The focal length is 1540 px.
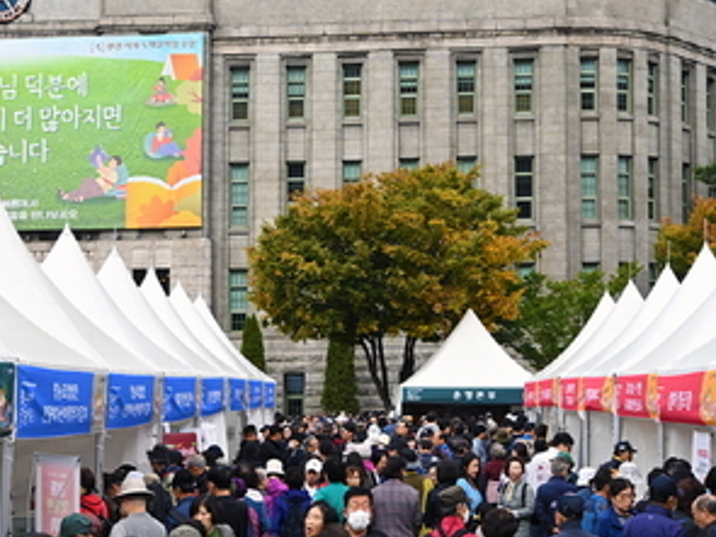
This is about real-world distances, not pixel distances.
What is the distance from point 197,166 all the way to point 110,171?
10.8 ft

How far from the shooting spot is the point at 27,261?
17125mm

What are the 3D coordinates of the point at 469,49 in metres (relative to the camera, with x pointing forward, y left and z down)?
(61.06, -4.31, -8.54)

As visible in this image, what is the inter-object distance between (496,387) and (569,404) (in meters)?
9.04

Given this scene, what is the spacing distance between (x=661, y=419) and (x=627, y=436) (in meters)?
5.72

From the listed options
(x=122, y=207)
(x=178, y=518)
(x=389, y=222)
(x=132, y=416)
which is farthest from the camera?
(x=122, y=207)

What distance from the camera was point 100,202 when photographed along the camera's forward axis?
186 ft

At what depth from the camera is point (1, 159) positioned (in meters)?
56.6

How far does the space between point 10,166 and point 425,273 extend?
18362 millimetres

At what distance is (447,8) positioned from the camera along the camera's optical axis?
200ft

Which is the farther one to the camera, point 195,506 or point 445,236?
point 445,236

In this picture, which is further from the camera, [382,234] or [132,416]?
[382,234]

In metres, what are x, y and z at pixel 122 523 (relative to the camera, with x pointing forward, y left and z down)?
(9.00, 1.38, 1.51)

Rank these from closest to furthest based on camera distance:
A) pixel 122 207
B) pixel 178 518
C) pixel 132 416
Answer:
1. pixel 178 518
2. pixel 132 416
3. pixel 122 207

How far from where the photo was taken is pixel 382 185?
4951cm

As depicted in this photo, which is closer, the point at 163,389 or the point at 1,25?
the point at 163,389

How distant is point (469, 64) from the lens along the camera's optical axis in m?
61.5

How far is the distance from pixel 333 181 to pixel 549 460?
43.2 meters

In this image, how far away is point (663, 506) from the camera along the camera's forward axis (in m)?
11.6

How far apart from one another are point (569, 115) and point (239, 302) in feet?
48.1

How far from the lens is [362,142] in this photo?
61.0 metres

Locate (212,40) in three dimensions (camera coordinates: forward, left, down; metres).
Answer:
(59.82, 5.66, -8.91)

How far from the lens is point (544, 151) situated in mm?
60974
